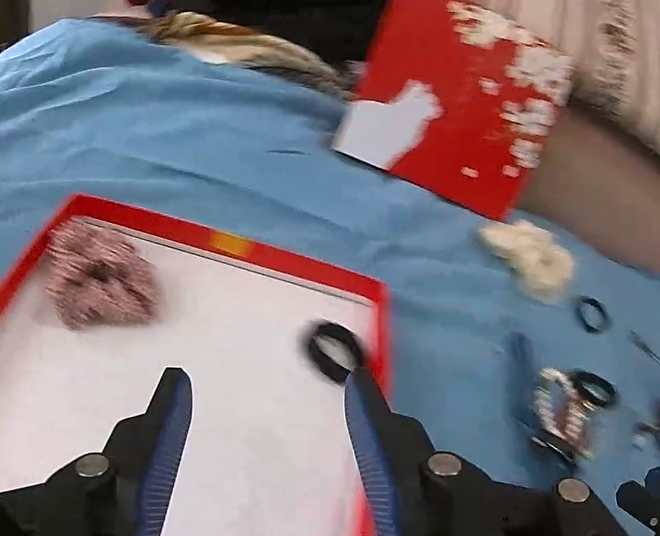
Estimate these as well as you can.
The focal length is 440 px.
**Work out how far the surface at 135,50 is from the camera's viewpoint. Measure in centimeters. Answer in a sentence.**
The camera's distance to the surface at 135,50 comes out to 49.1 cm.

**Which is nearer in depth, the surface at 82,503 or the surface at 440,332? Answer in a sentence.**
Of the surface at 82,503 and the surface at 440,332, nearest the camera position is the surface at 82,503.

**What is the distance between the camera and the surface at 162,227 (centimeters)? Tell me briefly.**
The surface at 162,227 sits 32.7 cm from the camera.

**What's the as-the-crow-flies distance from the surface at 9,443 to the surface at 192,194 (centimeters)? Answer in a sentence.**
The direct distance between the surface at 9,443 and the surface at 192,194 works out to 26.8 cm.

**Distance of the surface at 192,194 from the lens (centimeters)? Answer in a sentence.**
From where the picture was taken, the surface at 192,194 is about 39.0 cm away.

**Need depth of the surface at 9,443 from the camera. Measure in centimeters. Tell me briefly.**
The depth of the surface at 9,443 is 19.3 cm.

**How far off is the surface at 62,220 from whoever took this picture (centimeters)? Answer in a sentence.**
Along the camera's viewing axis, the surface at 62,220 is 29.8 cm out.

